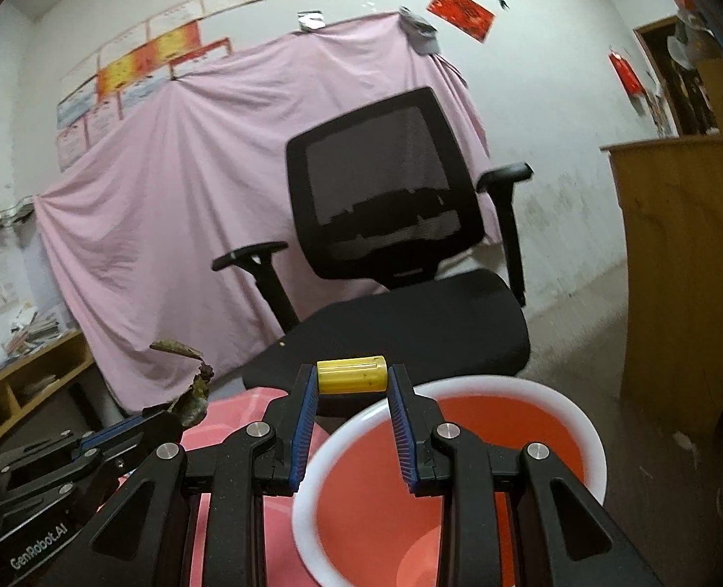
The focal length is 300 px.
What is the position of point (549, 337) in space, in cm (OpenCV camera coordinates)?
(83.7, 19.4, 114.7)

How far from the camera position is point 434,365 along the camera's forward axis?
1.232ft

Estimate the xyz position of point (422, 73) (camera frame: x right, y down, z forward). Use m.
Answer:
(0.266, -0.914, 0.999)

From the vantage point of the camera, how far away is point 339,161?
744 millimetres

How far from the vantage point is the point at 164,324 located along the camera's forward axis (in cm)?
96.7

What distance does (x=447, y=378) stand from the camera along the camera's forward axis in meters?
0.352

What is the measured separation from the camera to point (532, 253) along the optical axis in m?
1.257

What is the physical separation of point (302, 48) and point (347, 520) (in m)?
1.393

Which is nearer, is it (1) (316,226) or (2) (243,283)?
(1) (316,226)

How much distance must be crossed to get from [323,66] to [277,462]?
127.3 cm

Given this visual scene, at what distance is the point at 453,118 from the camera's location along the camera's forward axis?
1029 millimetres

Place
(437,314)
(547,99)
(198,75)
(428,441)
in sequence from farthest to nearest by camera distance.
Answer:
(547,99) → (198,75) → (437,314) → (428,441)

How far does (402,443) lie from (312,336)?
1.688ft

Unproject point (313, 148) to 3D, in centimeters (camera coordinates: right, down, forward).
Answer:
(-12.9, -40.2, 76.3)

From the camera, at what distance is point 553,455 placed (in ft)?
0.206

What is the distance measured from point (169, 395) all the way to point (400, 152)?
121.0cm

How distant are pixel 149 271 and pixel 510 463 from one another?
3.953 ft

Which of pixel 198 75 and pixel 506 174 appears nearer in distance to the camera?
pixel 506 174

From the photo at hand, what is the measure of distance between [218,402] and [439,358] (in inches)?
12.46

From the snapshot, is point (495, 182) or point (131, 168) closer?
point (495, 182)

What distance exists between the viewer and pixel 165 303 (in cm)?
95.9

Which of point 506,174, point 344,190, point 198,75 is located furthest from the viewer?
point 198,75

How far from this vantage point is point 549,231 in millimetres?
1261
